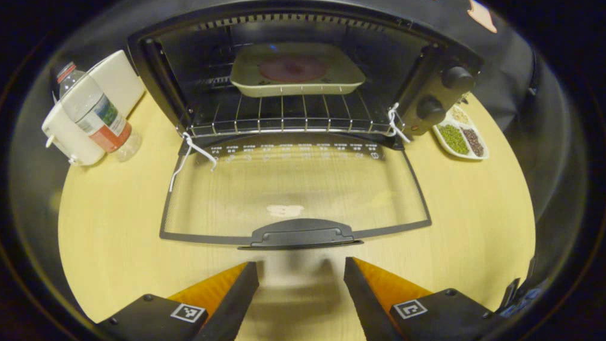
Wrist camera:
Prompt: How far does the camera sit from the spot at pixel (271, 171)?
Response: 9 inches

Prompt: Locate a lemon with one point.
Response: The camera can't see the lemon from here.

Prompt: Point to a square cream tray.
Response: (295, 73)

Prompt: What distance is the spot at pixel (447, 239) from the camera at?
Response: 7 inches

